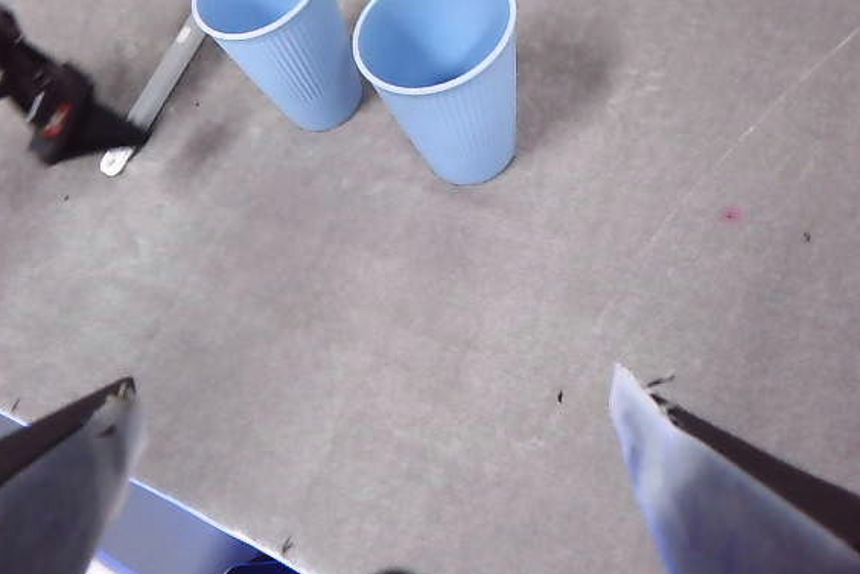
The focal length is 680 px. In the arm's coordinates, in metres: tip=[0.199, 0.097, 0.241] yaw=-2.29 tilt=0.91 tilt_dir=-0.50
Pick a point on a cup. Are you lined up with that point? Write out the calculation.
Cup: pixel (436, 35)
Spot straight below the gripper: (508, 550)
Offset right in the picture ≈ -0.011 m
Offset up in the picture ≈ 0.259 m
Picture right, in the arm's axes = (cos(yaw), sin(yaw)) = (cos(-2.29), sin(-2.29)) = (-0.659, -0.752)
Picture up, in the arm's axes = (-sin(yaw), cos(yaw)) = (0.752, -0.659)
Move = offset right × picture right + offset up × picture up = -0.011 × (-0.659, -0.752) + 0.259 × (0.752, -0.659) = (0.202, -0.162) m
Target = tip + move = (0.199, 0.097) + (0.202, -0.162) = (0.401, -0.065) m
Length of the move = √(0.202² + (-0.162)²) = 0.259 m
Lined up (within 0.02 m)? 0.259 ≥ 0.02, so no
